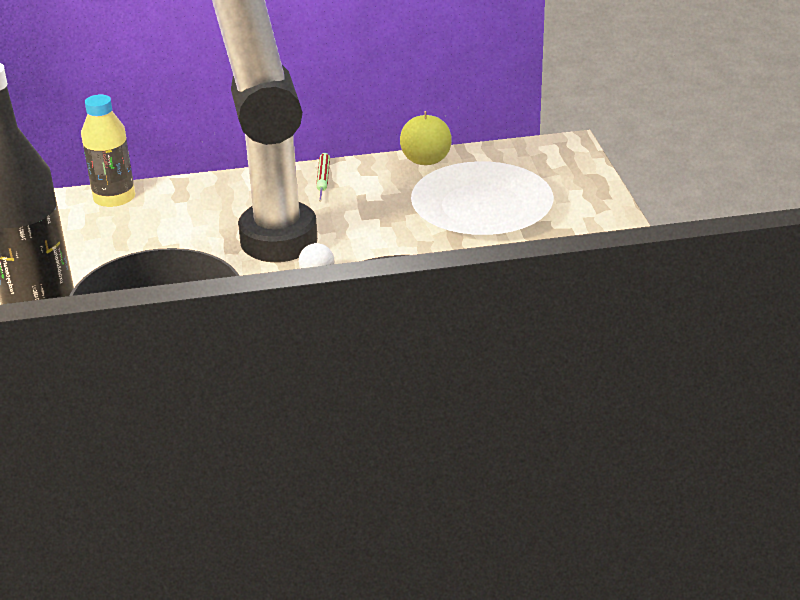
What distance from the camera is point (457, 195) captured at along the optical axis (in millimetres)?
1624

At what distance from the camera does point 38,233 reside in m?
1.326

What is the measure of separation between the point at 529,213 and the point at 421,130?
0.184 meters

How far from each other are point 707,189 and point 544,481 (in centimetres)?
225.2

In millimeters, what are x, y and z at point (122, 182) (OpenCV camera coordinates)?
(-334, -142, 1619)

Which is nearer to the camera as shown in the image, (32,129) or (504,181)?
(504,181)

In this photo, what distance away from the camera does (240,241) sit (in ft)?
5.046

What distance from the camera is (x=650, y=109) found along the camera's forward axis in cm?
350.0

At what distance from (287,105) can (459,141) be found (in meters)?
0.670

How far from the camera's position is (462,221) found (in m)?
1.575

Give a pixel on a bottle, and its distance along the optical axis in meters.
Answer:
(106, 154), 1.589 meters

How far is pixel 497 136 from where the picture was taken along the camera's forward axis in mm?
2059

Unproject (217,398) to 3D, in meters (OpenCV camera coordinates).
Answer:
(-0.127, 0.068, 0.932)

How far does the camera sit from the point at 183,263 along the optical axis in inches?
54.38

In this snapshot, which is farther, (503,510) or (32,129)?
(32,129)

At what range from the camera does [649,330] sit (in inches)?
38.05

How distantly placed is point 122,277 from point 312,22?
2.170ft

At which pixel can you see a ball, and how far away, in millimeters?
(316, 256), 1465 millimeters

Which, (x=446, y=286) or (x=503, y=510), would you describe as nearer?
(x=446, y=286)
